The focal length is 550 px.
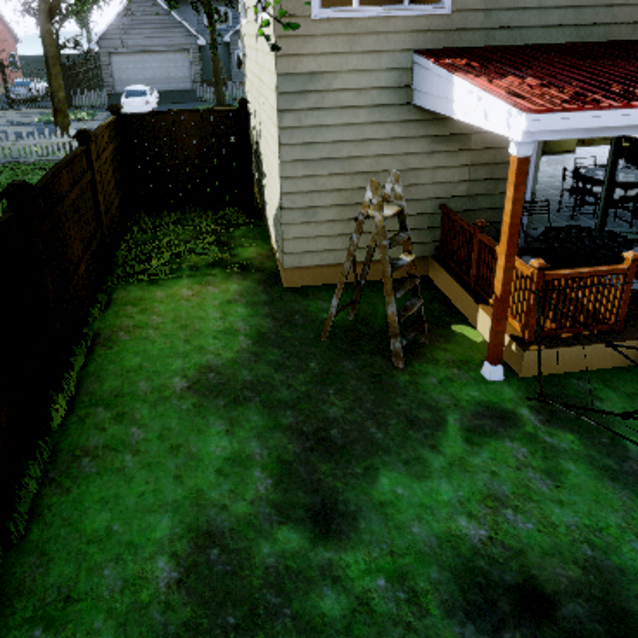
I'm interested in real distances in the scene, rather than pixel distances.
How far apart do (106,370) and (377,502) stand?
3804mm

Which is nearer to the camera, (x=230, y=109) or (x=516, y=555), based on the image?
(x=516, y=555)

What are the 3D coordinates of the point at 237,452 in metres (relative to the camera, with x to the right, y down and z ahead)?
(-0.84, 1.31, 5.78)

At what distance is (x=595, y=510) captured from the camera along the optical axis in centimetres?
522

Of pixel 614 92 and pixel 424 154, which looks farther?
pixel 424 154

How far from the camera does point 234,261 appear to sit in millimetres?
10068

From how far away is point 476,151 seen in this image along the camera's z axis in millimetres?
8584

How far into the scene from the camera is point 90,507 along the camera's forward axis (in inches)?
203

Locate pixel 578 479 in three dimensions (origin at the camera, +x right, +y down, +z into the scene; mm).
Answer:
(2375, 1438, 5532)

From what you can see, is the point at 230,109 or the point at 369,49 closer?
the point at 369,49

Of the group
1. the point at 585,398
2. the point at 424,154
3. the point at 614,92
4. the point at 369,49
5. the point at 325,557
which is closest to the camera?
the point at 325,557

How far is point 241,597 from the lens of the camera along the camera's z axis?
4449mm

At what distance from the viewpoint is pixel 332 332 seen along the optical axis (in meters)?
7.84

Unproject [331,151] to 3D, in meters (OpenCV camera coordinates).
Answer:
(0.17, -2.56, 8.14)

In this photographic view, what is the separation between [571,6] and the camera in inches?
306

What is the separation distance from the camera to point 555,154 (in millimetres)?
15618

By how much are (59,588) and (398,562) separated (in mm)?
2658

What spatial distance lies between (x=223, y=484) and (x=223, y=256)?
5.65 m

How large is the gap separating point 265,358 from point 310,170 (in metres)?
2.98

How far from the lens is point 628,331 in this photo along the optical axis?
7.14m

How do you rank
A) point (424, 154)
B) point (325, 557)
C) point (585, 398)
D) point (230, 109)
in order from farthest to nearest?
point (230, 109) > point (424, 154) > point (585, 398) > point (325, 557)

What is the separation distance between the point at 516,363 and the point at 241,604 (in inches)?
167

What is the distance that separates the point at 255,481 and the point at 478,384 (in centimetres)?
293
